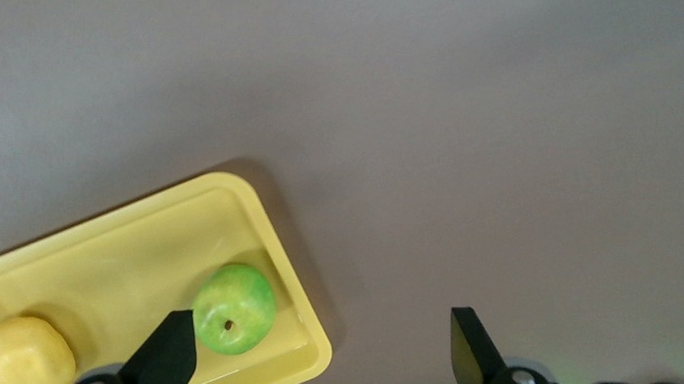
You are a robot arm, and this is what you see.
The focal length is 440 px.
the tray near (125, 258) distance (gripper tips) - 36.1 cm.
sideways offset of the apple from fingertips - Left by 9.5 cm.
gripper-frame vertical shift to the potato - Down by 16.0 cm.
